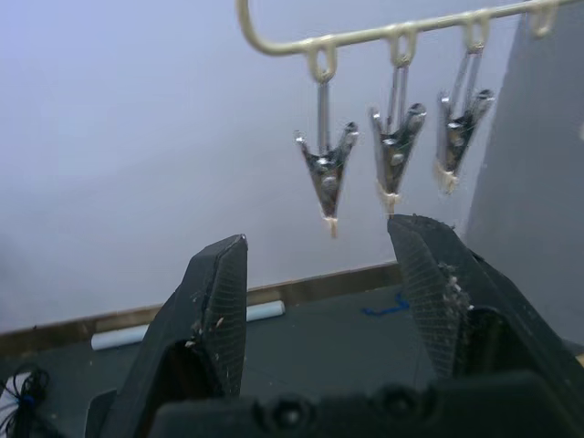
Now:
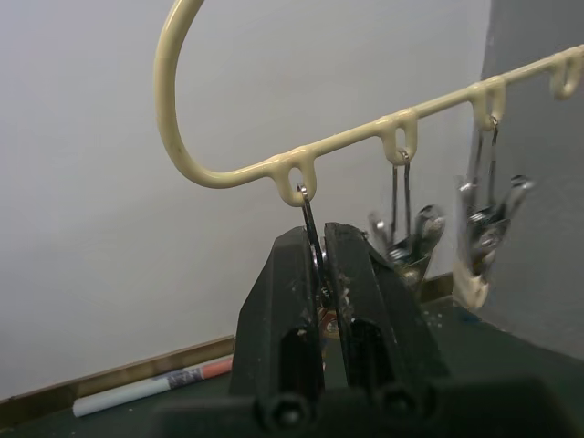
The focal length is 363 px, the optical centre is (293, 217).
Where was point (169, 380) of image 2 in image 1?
hidden
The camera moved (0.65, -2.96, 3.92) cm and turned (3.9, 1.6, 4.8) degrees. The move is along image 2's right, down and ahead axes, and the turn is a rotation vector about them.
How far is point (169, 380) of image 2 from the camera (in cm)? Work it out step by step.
In image 1: hidden, so can't triangulate
Depth by eye ≈ 95.2 cm
